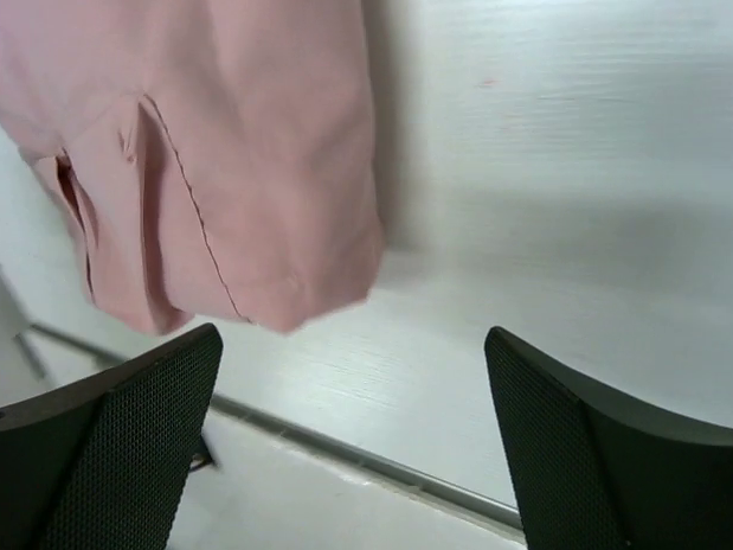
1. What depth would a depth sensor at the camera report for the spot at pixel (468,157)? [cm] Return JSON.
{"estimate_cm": 22.1}
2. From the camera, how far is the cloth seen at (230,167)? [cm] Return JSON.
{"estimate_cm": 19.6}
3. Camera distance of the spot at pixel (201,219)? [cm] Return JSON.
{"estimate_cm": 20.8}
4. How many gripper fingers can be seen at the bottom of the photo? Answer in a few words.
Two fingers
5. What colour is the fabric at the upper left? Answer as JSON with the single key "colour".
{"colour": "pink"}
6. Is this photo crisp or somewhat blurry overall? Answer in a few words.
Somewhat blurry
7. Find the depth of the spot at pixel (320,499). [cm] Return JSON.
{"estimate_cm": 49.4}
